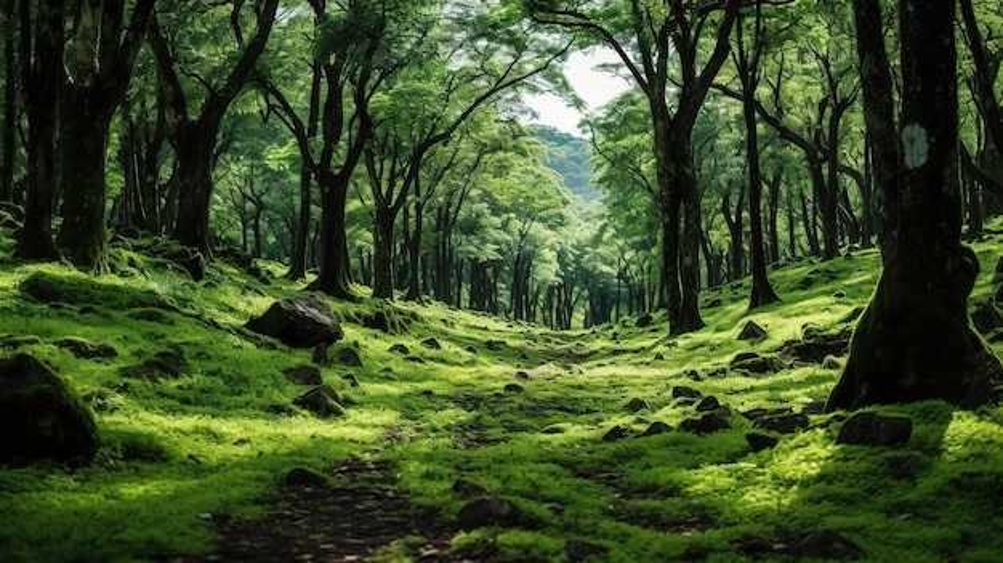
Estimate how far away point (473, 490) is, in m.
7.090
